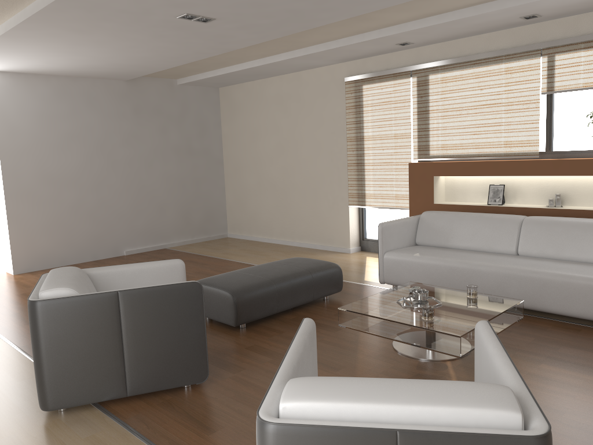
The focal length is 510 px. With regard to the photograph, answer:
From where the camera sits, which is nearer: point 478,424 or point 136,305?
point 478,424

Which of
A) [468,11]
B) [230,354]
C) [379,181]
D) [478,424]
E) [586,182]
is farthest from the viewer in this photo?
[379,181]

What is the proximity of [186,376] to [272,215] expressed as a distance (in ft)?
16.8

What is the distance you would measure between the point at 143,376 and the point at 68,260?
15.3 feet

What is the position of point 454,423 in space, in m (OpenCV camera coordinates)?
(0.40, 0.51, 1.31)

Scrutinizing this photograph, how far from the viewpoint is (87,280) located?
3176mm

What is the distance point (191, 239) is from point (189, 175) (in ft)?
3.38

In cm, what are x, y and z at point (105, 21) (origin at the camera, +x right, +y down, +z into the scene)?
(-159, -166, 426)

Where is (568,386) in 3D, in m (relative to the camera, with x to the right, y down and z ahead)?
(1.52, 0.92, 2.87)

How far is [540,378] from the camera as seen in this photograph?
2.99 meters

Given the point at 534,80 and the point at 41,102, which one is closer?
the point at 534,80

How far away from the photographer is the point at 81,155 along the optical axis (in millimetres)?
7006

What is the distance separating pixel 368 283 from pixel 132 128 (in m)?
4.30

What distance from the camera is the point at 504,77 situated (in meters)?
5.22

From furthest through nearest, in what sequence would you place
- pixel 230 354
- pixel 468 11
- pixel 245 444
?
pixel 468 11 → pixel 230 354 → pixel 245 444

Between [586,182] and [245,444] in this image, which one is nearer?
[245,444]

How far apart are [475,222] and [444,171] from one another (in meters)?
0.97

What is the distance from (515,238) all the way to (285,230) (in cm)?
384

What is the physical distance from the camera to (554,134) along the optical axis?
205 inches

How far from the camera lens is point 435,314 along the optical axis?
3.29 metres

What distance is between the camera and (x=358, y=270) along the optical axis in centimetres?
593

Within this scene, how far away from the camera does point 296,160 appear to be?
24.5 feet

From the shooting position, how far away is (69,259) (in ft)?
22.9
